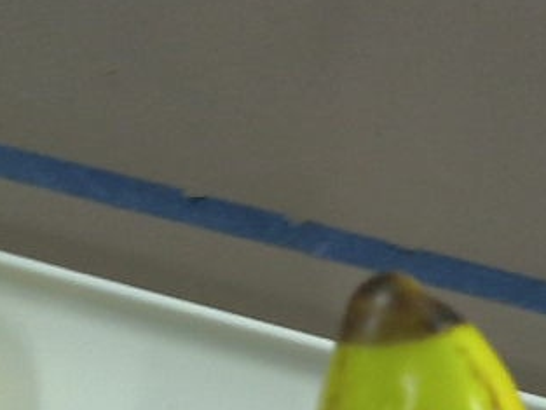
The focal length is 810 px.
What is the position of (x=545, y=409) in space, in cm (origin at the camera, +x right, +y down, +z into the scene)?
(7.6, 5.7, 21.7)

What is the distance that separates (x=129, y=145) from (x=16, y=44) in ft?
0.149

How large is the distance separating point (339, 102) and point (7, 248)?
106 millimetres

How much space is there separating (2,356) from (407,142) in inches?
5.22

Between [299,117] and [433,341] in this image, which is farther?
[299,117]

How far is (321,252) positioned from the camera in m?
0.239

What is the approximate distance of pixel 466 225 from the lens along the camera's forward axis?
0.769ft

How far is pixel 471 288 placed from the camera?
0.761ft

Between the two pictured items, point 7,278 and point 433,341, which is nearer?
point 433,341

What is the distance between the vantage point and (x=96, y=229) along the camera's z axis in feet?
0.811

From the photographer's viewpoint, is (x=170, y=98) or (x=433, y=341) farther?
(x=170, y=98)

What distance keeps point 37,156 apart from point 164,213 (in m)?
0.041

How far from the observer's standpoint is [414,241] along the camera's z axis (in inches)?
9.28

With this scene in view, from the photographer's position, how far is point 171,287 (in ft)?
0.794

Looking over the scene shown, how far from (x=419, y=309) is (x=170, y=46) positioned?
0.156 meters

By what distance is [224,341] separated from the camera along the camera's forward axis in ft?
0.773

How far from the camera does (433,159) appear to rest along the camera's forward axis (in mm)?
238

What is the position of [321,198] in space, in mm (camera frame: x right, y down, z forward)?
(14, -2, 241)

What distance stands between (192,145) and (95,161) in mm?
29

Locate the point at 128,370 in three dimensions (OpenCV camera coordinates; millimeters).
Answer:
(-41, 48, 238)

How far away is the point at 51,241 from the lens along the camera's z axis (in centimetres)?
24.8
